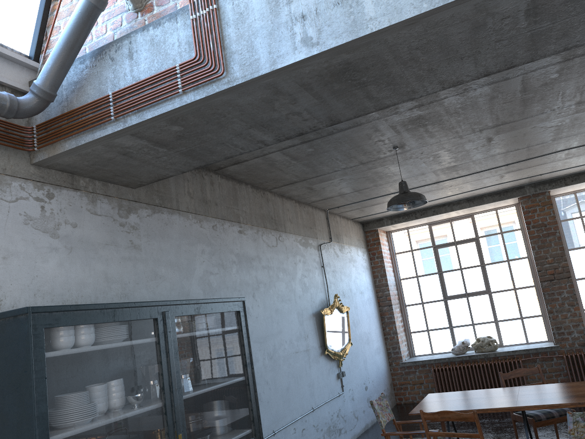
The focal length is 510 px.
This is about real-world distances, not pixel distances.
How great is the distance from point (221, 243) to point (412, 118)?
2559 mm

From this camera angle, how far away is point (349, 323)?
884 centimetres

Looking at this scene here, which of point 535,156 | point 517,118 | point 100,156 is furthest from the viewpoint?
point 535,156

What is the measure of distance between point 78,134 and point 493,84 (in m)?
3.72

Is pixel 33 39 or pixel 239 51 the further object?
pixel 33 39

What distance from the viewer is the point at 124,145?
12.2 feet

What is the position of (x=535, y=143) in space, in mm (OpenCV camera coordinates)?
(3392, -1059, 7085)

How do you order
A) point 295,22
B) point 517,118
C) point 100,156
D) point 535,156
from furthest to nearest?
point 535,156 > point 517,118 > point 100,156 > point 295,22

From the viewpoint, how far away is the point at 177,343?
3.97 m

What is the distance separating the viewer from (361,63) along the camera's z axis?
303 centimetres

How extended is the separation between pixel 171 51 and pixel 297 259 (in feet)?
15.8

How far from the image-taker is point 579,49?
437 centimetres

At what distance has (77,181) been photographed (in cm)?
417

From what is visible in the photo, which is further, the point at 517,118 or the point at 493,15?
the point at 517,118

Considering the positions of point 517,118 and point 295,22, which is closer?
point 295,22

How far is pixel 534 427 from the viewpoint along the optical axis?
576 cm

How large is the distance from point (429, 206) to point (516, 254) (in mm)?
2079

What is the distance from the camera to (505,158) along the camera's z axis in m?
7.61

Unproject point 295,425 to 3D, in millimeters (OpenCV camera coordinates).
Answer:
(33, 2651, 6521)

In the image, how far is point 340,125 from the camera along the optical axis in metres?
5.27

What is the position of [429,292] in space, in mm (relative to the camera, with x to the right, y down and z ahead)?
(3066, 1638, 11306)

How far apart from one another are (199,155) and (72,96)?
40.2 inches

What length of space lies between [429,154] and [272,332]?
3.15 meters
